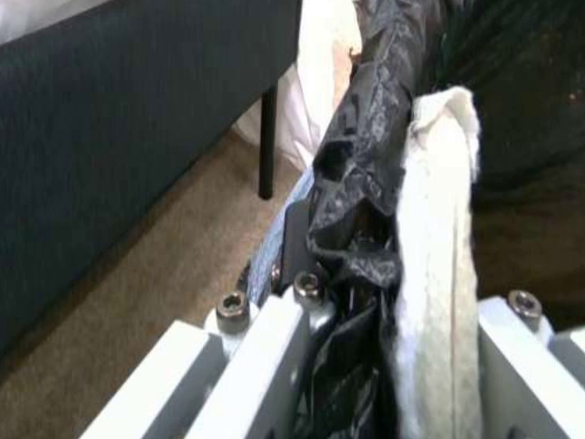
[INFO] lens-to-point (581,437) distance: 6cm.
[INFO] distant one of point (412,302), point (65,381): Point (65,381).
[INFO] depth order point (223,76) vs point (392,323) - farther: Point (223,76).
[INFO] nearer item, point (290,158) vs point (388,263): Point (388,263).
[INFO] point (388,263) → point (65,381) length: 50cm.
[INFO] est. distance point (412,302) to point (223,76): 38cm.
